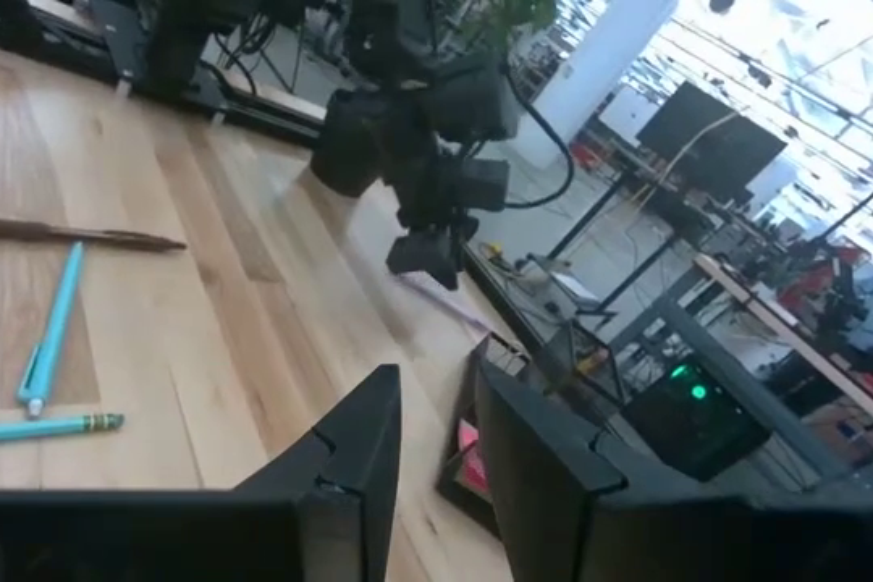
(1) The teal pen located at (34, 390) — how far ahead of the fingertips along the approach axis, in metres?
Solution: About 0.136 m
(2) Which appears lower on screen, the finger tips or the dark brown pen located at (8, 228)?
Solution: The finger tips
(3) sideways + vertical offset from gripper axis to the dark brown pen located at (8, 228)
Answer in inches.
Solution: Left 10.0 in, then down 0.9 in
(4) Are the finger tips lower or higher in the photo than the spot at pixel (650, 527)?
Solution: Higher
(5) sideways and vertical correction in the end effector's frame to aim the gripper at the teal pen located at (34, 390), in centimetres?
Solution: Left 19.2 cm, then down 8.4 cm
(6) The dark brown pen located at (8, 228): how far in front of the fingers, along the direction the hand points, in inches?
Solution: About 9.0 in
